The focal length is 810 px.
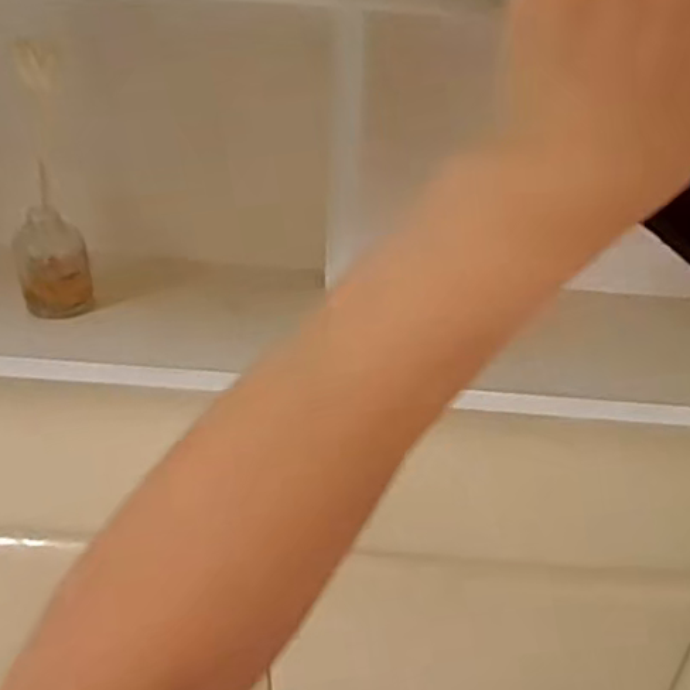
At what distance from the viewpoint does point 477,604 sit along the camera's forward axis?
1.328m

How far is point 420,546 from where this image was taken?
1.334 metres

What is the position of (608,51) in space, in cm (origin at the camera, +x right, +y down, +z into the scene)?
(6.7, -7.2, 21.2)

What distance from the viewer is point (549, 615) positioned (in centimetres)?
130.5

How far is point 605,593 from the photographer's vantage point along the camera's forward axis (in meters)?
1.277

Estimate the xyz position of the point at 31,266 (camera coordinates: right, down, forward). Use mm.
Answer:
(-268, -63, 738)

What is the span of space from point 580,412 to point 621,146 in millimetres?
486

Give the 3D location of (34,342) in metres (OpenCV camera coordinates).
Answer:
(-0.294, 0.002, 0.808)

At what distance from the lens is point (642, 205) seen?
0.234 metres

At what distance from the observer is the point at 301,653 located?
4.291ft

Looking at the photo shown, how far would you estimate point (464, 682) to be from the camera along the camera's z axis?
52.10 inches

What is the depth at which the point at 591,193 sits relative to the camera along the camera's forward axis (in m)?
0.232

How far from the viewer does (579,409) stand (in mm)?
679

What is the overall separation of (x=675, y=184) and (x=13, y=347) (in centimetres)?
69.9
